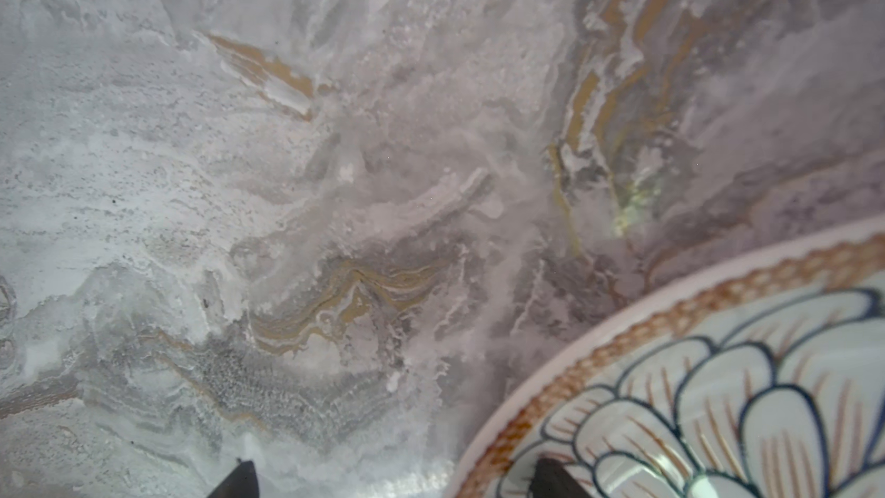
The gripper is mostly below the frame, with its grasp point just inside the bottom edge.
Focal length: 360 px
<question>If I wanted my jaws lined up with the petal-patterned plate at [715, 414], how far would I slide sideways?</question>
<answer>Right by 3.2 in</answer>
